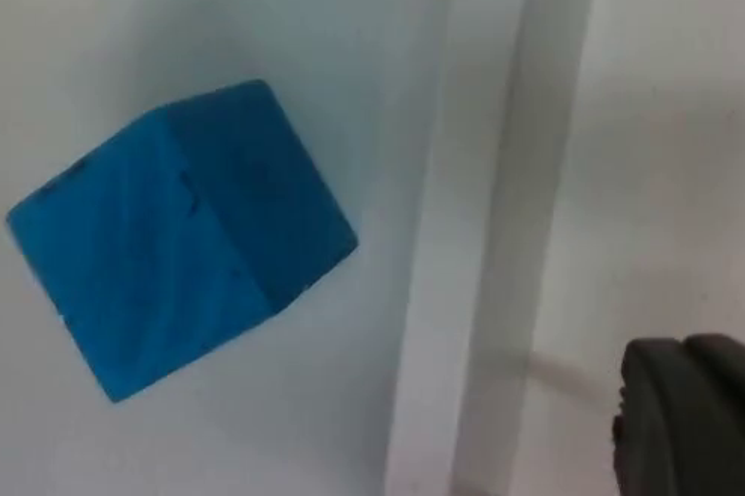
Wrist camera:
To pick up the blue block, how wide is it across?
(a) 4.9cm (b) 2.6cm

a

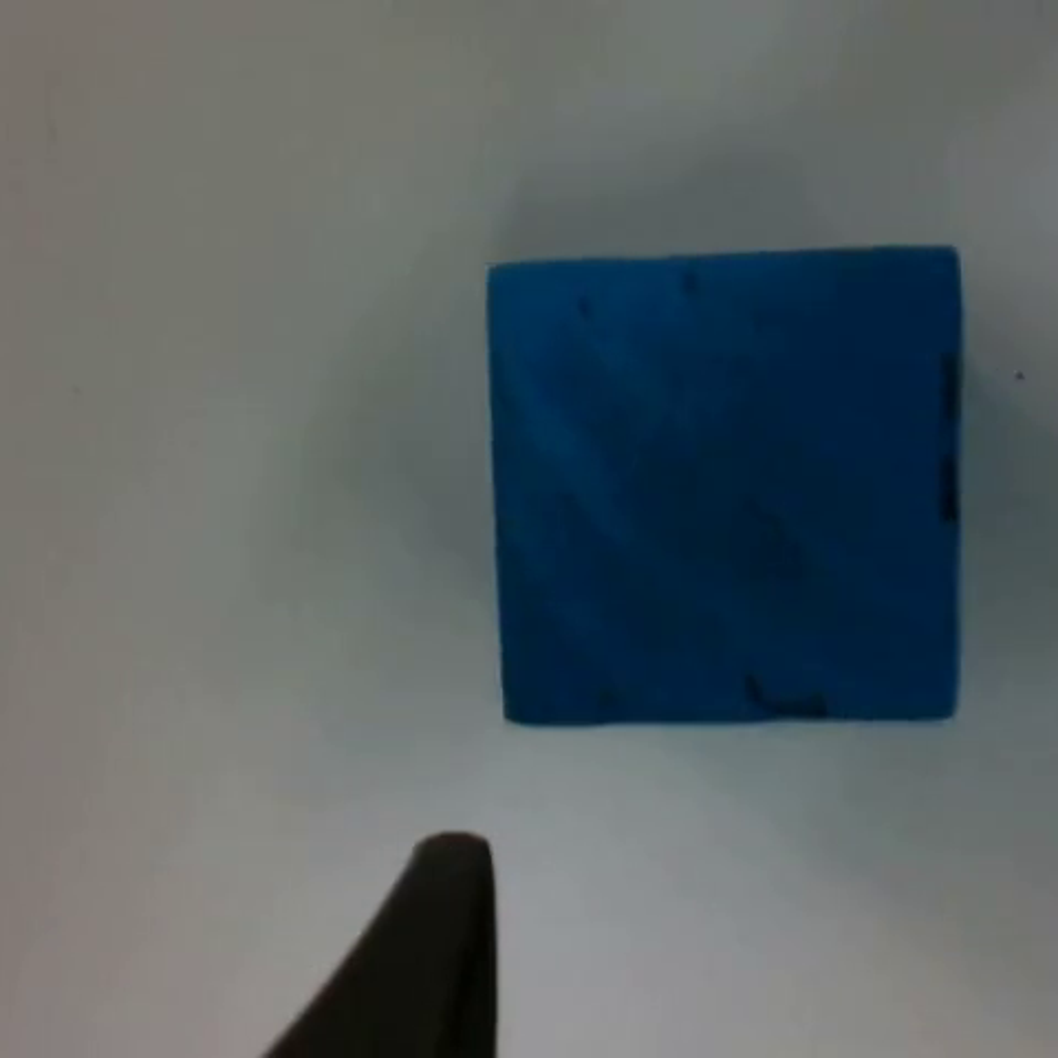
To pick up the block, how wide is it across?
(a) 5.0cm (b) 10.7cm

a

